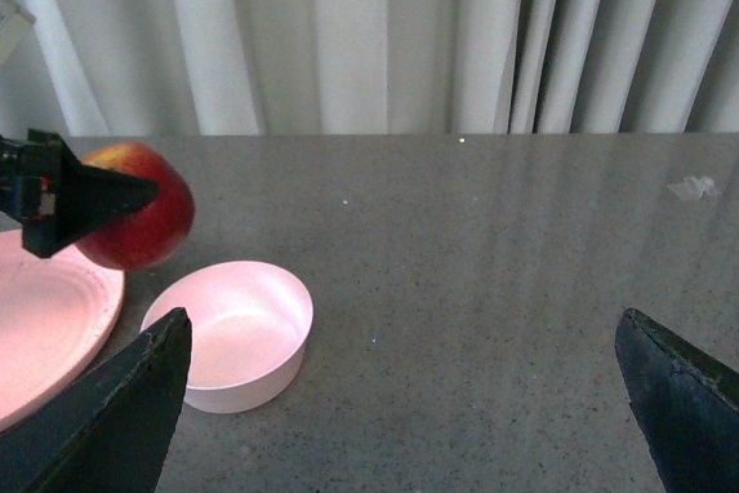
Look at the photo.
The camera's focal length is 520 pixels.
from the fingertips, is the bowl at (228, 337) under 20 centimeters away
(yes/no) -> no
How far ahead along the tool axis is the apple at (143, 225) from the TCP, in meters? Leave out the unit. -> 0.202
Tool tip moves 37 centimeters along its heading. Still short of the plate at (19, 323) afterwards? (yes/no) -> no
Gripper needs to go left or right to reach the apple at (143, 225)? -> left
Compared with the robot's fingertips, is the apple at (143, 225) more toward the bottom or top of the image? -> top
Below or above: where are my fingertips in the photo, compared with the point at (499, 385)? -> above
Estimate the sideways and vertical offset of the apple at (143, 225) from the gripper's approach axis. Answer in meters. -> 0.148 to the left, 0.104 down
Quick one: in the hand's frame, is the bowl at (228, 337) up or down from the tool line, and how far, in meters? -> 0.220 down
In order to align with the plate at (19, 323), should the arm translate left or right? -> left
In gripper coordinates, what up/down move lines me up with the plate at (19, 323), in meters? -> 0.220 down
